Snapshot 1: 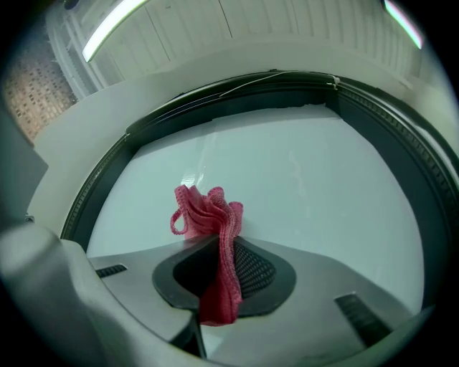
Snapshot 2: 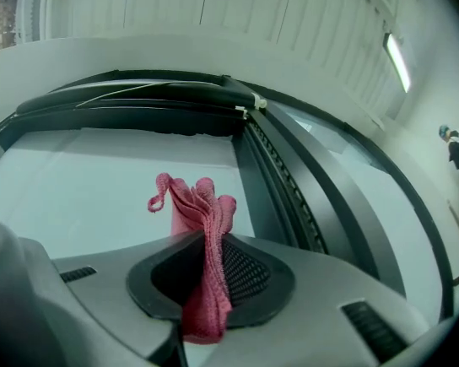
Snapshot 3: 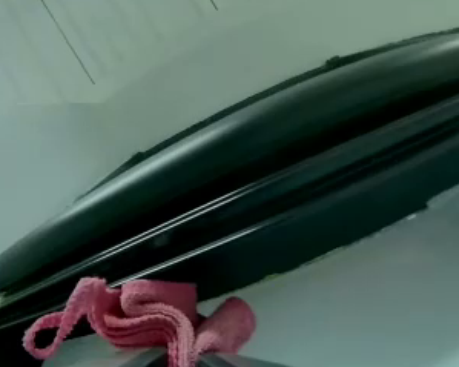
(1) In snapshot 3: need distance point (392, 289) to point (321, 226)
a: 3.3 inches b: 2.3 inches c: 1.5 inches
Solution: b
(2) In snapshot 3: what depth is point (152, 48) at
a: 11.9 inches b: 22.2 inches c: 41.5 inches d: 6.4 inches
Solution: c
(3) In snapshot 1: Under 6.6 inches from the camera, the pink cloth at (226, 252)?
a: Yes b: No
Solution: a
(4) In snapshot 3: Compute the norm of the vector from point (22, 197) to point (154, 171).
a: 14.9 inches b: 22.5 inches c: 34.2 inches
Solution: a
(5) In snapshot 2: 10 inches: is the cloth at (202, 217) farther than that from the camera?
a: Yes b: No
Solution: b
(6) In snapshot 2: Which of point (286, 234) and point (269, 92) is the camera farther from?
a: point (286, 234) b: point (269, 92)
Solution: b
